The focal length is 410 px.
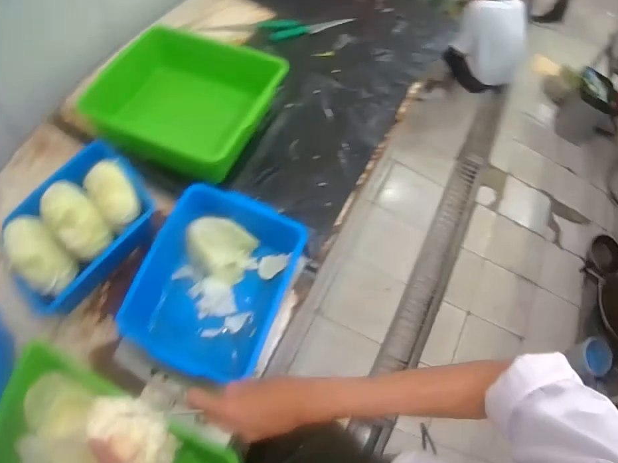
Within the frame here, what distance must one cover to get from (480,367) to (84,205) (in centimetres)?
70.6

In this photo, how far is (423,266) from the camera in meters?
1.85

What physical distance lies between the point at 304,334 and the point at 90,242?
1115 millimetres

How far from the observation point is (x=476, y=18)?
1768 millimetres

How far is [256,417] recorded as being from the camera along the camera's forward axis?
422 millimetres

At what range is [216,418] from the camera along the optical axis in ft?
1.43

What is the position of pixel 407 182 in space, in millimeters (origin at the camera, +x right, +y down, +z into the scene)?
(499, -254, 2047)

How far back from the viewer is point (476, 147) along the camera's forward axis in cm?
224.0

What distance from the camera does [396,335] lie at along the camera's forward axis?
1683 millimetres

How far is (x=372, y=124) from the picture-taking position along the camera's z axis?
982mm

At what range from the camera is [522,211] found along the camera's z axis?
2.01m

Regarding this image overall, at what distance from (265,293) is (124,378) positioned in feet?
1.03

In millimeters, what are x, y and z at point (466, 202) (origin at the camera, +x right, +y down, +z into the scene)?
(823, -156, 2031)

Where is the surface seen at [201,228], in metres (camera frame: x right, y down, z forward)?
(-0.200, -0.007, 0.739)

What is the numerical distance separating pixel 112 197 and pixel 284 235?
0.33 m

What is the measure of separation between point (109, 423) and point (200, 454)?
27.3 cm

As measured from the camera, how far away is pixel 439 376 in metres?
0.45
